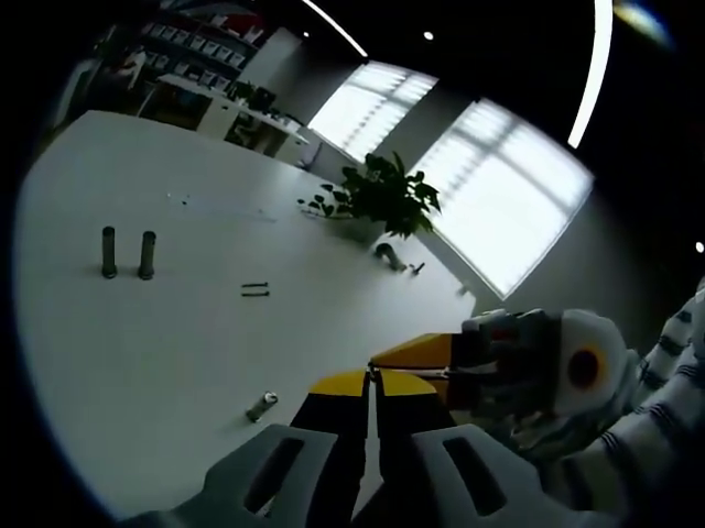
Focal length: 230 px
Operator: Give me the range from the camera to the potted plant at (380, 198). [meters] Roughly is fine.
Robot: 0.83 meters from the camera.
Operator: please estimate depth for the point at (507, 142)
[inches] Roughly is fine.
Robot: Roughly 79 inches.
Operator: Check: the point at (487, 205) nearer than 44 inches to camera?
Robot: nope
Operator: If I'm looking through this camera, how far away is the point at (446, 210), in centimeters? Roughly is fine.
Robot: Roughly 240 centimeters.
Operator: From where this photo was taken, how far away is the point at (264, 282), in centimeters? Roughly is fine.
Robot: It's 38 centimeters away.
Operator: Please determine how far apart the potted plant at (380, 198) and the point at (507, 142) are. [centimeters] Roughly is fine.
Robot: It comes to 225 centimeters.
